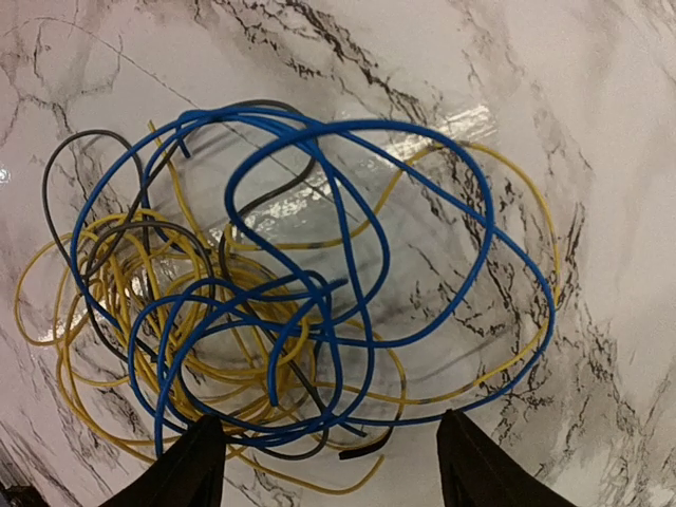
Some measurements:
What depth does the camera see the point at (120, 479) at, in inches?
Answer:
Its depth is about 5.9 inches.
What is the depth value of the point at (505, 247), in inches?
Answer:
I'd estimate 4.4 inches.
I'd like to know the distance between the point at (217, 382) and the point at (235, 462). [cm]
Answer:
About 4.1 centimeters, straight-line.
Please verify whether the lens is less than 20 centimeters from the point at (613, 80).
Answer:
Yes.
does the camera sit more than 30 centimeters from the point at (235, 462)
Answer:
No.
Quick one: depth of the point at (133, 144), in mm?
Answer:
The point at (133, 144) sits about 119 millimeters away.
